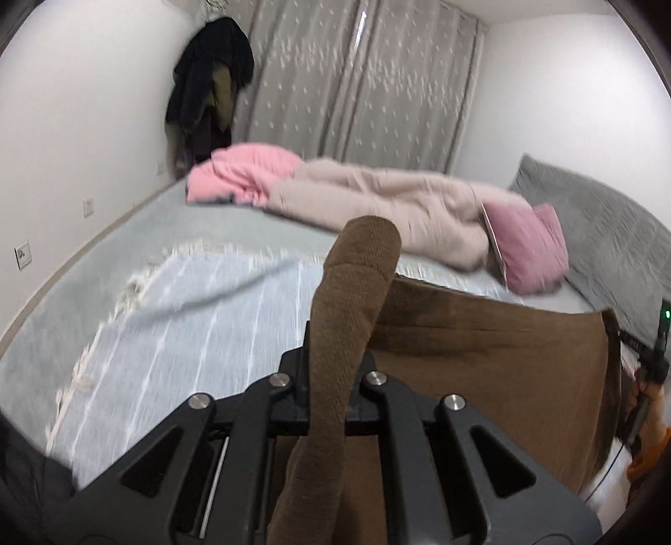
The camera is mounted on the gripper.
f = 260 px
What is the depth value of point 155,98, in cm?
113.2 cm
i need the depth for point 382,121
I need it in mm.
2035 mm
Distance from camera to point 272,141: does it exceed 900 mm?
yes
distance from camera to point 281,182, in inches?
33.1 in
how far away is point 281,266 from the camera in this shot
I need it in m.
0.520 m
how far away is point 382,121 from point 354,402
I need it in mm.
2434 mm
